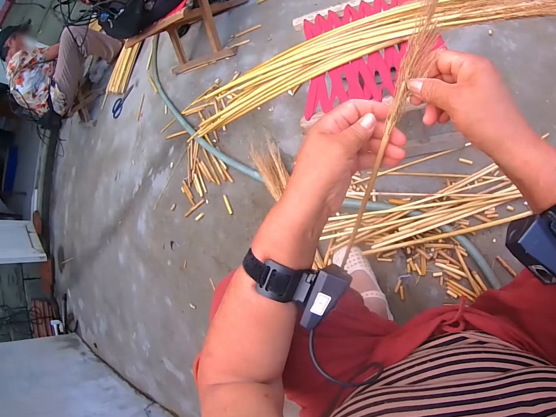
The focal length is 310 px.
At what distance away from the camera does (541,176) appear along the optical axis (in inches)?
6.42

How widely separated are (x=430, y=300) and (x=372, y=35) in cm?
59.2

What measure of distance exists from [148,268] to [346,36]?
1.092 m

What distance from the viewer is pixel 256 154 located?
79.8 centimetres

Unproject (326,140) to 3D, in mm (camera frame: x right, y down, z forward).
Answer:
(42, -61, 269)

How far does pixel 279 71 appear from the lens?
0.549m

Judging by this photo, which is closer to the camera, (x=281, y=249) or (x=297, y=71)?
(x=281, y=249)

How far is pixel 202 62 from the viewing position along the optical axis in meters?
1.072

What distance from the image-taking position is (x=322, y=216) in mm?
286

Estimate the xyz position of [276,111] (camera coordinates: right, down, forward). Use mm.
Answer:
(-12, -280, 870)

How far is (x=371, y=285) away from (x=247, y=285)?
1.452 ft

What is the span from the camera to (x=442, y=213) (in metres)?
0.620

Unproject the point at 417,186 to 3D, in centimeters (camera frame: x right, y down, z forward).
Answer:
(32.9, -5.4, 67.6)

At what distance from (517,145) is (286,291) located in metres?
0.240

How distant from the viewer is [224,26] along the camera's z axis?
3.417 feet

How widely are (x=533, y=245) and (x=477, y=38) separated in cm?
71.3

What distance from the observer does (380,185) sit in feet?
2.307

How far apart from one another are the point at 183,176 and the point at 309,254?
0.869 m

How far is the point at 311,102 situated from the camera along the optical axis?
0.496 m
